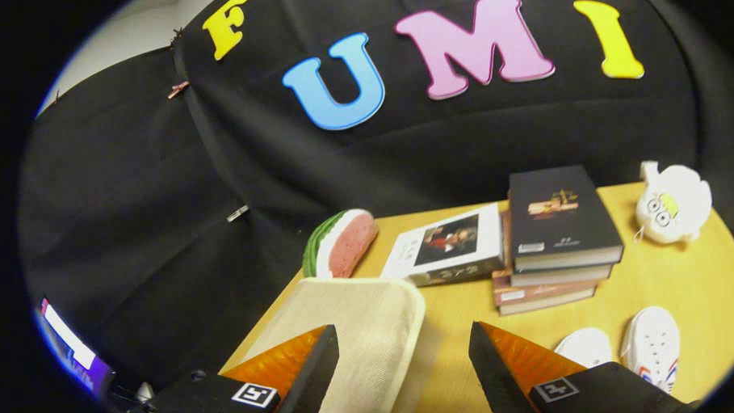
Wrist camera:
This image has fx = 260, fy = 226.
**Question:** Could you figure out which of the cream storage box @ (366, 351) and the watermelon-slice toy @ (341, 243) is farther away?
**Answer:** The more distant is the watermelon-slice toy.

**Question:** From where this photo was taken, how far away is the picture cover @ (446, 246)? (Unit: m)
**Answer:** 0.522 meters, roughly.

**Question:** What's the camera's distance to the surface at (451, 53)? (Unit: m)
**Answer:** Depth: 0.568 meters.

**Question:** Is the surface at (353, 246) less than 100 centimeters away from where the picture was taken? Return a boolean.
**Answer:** true

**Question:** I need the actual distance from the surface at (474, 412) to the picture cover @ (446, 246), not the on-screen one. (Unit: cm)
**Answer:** My estimate is 37.2 centimeters.

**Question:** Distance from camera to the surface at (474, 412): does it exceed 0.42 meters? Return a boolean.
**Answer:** false

